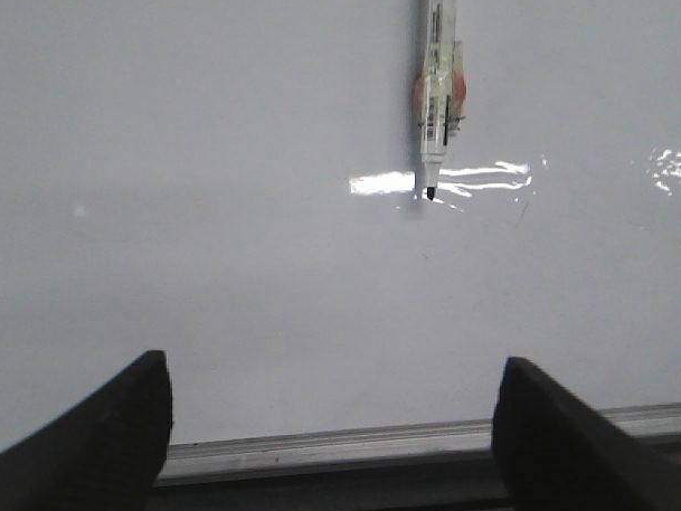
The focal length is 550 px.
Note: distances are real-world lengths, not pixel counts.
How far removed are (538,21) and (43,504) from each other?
13.49 inches

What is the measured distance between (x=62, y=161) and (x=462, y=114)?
9.13 inches

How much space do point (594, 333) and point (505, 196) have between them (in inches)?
4.03

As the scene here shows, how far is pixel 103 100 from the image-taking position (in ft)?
1.033

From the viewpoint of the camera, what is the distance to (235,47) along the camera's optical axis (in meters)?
0.316

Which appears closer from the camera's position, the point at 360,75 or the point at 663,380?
the point at 360,75

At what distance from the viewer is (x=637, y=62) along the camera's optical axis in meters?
0.329

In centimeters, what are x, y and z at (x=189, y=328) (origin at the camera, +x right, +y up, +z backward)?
(-9.0, -4.3, -33.0)

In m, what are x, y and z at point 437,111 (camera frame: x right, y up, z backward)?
(0.053, 0.079, -0.301)

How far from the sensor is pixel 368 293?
33.4cm

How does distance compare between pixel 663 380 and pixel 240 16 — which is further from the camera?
pixel 663 380

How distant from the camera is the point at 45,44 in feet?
1.020

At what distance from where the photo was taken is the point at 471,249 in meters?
0.335

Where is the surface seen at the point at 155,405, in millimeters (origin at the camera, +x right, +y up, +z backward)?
(-34, -27, -102)

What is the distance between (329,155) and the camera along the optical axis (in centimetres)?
32.4

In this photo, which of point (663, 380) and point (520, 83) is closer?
point (520, 83)

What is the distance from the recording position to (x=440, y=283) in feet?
1.104

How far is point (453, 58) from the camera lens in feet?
0.991

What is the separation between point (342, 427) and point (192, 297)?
0.397 feet

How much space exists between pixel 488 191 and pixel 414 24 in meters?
0.108

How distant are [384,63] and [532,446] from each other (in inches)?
10.46
